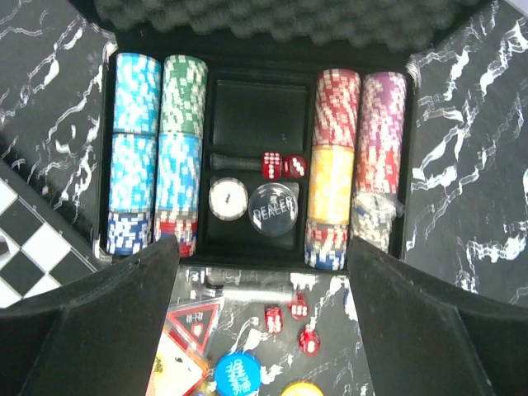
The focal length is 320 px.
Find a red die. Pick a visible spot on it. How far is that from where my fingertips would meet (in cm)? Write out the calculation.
Where the fingertips would meet: pixel (261, 244), depth ≈ 14.9 cm
Red die: pixel (274, 315), depth ≈ 33.0 cm
Forward = object depth − fingertip depth = 33.0 − 14.9 = 18.1 cm
Right of the fingertips ≈ 1.2 cm
Down from the fingertips ≈ 9.7 cm
Total distance = √(forward² + right² + down²) = √(18.1² + 1.2² + 9.7²) = 20.6 cm
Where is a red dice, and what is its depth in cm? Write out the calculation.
Location: (272, 160)
Opposite edges: (271, 152), (271, 179)
Apparent size = 179 − 152 = 27 px
Physical size ≈ 2.6 cm
Distance from the camera = focal length × physical size / apparent size = 320 × 2.6 / 27 = 30.8 cm
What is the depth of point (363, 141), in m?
0.301
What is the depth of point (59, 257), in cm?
31.7
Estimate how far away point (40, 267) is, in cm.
31.7
